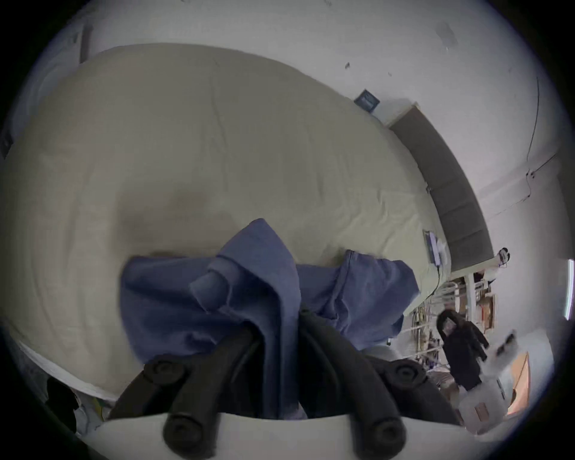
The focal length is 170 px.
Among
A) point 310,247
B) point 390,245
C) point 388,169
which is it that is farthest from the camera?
point 388,169

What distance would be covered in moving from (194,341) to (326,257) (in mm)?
208

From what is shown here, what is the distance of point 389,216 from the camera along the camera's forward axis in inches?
16.33

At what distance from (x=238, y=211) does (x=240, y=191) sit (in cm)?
3.1

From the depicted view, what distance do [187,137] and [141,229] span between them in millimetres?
154

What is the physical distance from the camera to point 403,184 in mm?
576

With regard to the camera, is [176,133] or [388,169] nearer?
[176,133]

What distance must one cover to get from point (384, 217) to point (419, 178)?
2.153 feet

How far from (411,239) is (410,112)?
109.8 centimetres

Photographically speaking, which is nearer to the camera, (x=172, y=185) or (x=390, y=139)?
(x=172, y=185)

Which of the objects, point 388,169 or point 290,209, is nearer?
point 290,209

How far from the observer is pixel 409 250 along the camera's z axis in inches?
16.85

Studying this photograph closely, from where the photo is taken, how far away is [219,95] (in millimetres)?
269

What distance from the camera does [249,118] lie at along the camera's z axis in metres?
0.281

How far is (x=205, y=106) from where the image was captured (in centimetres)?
24.0

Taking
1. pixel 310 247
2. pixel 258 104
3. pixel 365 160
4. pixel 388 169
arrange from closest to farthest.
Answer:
pixel 310 247 < pixel 258 104 < pixel 365 160 < pixel 388 169

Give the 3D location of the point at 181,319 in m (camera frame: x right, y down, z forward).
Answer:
(-0.096, 0.080, 0.120)

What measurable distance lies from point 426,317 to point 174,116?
2191 mm

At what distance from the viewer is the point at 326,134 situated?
401mm

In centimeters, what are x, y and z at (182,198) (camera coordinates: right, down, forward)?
(-12.6, -3.9, 17.7)

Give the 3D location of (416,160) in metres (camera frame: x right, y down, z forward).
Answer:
(0.823, -0.449, 0.831)

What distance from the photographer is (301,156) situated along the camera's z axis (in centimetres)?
30.8

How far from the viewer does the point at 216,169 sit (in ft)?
0.695
